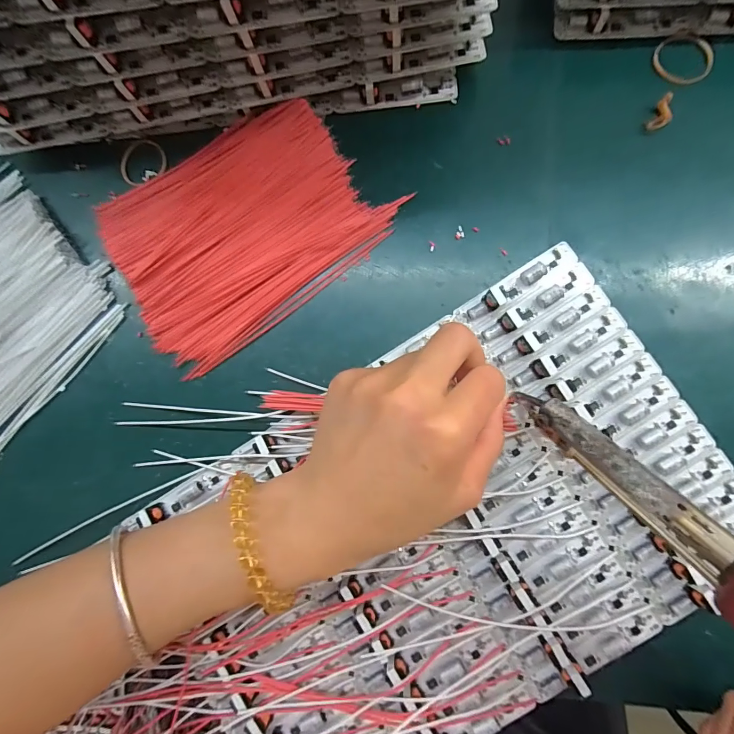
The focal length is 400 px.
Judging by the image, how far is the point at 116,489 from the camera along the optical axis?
0.236 meters

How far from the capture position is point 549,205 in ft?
0.753

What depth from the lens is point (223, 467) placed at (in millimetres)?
232

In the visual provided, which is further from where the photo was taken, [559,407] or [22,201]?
[22,201]

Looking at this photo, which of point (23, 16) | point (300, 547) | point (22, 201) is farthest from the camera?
point (22, 201)

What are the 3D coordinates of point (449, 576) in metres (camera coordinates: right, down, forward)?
(0.044, 0.112, 0.214)

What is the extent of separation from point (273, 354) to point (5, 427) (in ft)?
0.566

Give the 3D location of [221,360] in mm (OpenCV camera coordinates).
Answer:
(-87, -4, 240)

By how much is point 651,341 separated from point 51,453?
0.353 metres

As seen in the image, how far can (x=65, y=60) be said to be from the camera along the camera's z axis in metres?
0.208

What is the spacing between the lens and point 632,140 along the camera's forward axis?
23.1cm

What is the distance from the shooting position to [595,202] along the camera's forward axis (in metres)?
0.227

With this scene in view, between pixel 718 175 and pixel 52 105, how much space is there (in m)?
0.375

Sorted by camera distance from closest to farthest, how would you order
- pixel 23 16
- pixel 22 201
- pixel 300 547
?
1. pixel 300 547
2. pixel 23 16
3. pixel 22 201

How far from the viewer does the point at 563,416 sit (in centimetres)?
18.3

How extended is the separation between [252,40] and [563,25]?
182mm

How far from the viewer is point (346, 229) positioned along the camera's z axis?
0.235 m

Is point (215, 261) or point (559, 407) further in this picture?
point (215, 261)

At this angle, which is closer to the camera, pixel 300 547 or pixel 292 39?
pixel 300 547

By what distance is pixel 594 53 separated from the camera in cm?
23.8

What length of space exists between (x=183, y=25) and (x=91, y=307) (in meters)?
0.161

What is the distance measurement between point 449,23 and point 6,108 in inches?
9.87

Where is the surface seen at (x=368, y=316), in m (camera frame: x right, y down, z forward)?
(0.001, -0.030, 0.236)
